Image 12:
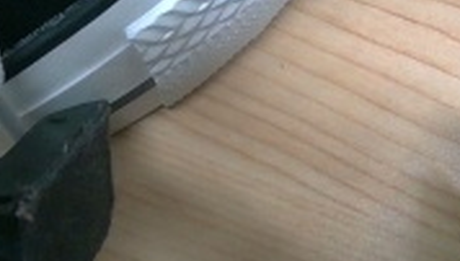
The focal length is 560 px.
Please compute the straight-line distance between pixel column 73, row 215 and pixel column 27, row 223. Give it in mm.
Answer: Close to 13mm.
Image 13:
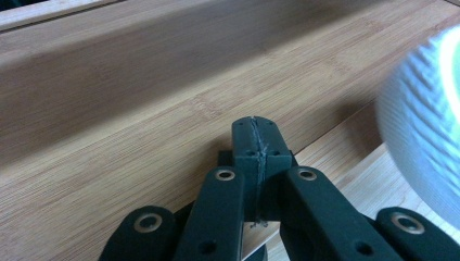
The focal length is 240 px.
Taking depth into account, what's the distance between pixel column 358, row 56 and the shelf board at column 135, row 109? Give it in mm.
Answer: It's about 150mm.
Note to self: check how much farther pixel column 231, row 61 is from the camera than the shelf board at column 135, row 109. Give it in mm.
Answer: Pixel column 231, row 61 sits 26mm further back.
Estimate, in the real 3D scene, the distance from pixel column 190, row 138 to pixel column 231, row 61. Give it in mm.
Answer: It's about 65mm.
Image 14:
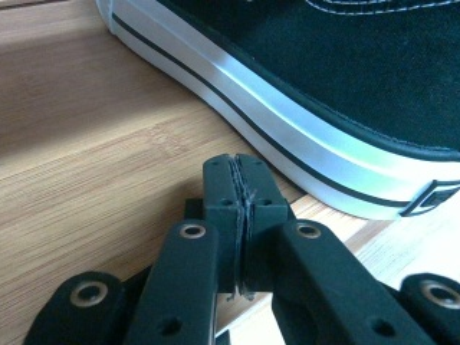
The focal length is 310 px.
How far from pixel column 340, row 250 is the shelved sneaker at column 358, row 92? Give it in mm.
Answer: Estimated: 51mm.
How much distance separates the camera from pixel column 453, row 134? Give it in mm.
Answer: Maybe 91mm.
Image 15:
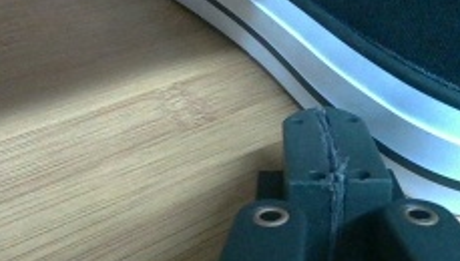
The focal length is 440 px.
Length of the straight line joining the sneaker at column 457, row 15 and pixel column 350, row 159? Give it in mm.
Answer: I get 36mm.
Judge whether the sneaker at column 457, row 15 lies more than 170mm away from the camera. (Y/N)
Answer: N
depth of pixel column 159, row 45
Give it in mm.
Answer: Around 151mm.
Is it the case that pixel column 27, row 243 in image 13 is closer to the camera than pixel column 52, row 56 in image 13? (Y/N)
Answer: Y
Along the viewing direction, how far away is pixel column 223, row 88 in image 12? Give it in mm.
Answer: It's roughly 120mm from the lens.
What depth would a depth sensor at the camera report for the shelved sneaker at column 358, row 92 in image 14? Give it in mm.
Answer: It's about 94mm away.
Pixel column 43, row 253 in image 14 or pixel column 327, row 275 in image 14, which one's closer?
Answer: Pixel column 327, row 275 in image 14 is nearer the lens.
